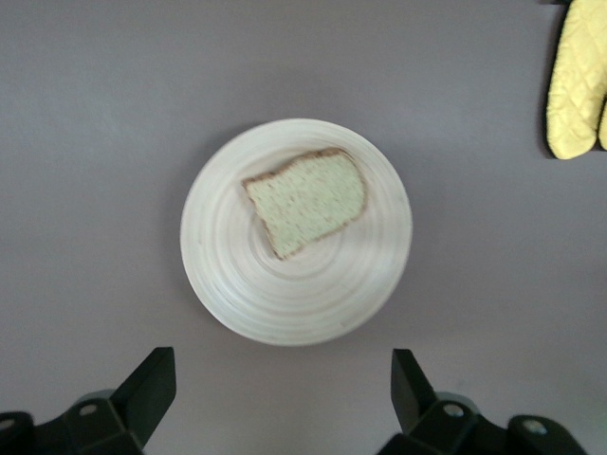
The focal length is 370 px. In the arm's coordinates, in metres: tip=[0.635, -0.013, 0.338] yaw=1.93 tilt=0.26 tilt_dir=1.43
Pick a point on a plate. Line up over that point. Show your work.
Plate: pixel (310, 298)
Where the gripper would land: (241, 229)
Offset right in the picture: about 0.091 m
Offset up in the picture: about -0.106 m
Picture right, in the arm's axes = (cos(yaw), sin(yaw)) = (cos(1.93), sin(1.93)) = (-0.352, 0.936)
Picture up, in the arm's axes = (-sin(yaw), cos(yaw)) = (-0.936, -0.352)
Move = offset right * picture right + offset up * picture up = 0.091 * (-0.352, 0.936) + (-0.106) * (-0.936, -0.352) = (0.067, 0.122) m
Target = tip + move = (0.635, -0.013) + (0.067, 0.122) = (0.702, 0.109) m
Distance to move = sqrt(0.067^2 + 0.122^2) = 0.139 m
Already lined up (within 0.02 m)? 0.139 >= 0.02, so no
